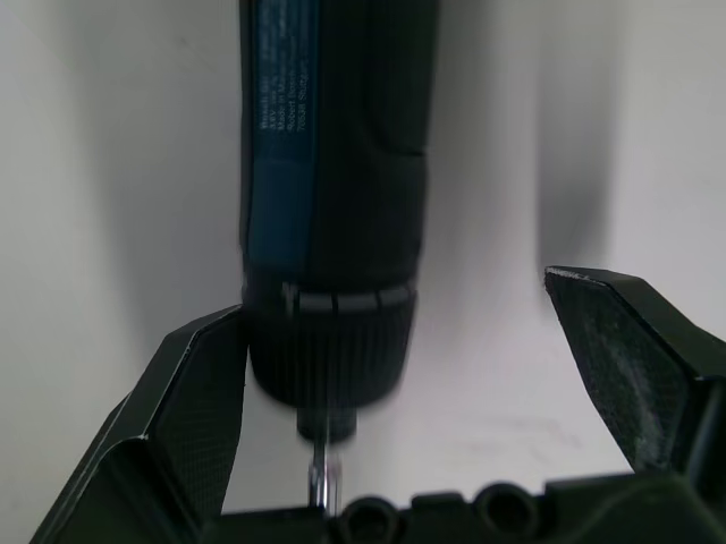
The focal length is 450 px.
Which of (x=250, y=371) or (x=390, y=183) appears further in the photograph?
(x=250, y=371)

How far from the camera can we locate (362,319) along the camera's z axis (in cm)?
8.2

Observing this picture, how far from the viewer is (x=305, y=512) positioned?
6.0 cm

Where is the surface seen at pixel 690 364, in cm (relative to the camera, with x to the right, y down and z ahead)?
(4.5, 1.3, 6.0)

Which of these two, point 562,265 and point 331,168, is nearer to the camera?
point 331,168

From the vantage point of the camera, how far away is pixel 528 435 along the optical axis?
4.56 inches

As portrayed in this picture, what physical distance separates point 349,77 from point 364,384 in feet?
0.187

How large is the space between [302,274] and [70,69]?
0.306 feet

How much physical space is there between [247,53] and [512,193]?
7.0cm

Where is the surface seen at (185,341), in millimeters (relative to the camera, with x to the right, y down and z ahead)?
(-31, 13, 78)

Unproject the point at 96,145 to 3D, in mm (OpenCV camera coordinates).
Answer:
(-74, -34, 121)

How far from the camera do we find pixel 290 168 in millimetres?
76

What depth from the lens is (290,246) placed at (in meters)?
0.079

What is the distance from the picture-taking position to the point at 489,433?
0.118 metres

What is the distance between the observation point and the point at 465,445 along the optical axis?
0.394 feet

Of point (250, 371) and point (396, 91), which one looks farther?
point (250, 371)

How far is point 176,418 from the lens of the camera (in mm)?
66

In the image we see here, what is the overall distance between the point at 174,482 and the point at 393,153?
2.45 inches

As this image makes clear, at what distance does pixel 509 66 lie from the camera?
4.08 inches

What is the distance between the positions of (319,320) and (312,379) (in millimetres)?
13
